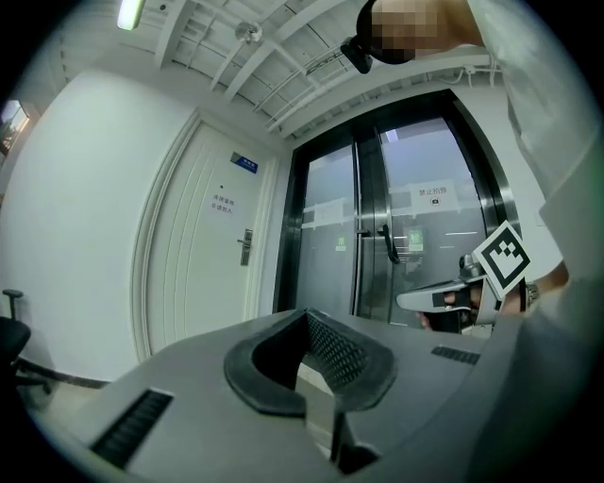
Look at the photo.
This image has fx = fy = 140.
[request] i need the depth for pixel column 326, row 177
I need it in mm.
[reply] 1454 mm
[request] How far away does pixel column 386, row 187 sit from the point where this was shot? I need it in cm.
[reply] 98.4 cm
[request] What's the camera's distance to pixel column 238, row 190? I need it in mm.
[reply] 1227 mm
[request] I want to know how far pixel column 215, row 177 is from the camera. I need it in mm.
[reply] 1064 mm
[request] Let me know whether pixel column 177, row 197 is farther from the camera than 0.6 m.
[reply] yes
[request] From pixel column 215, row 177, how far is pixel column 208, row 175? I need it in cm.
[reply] 6.7 cm
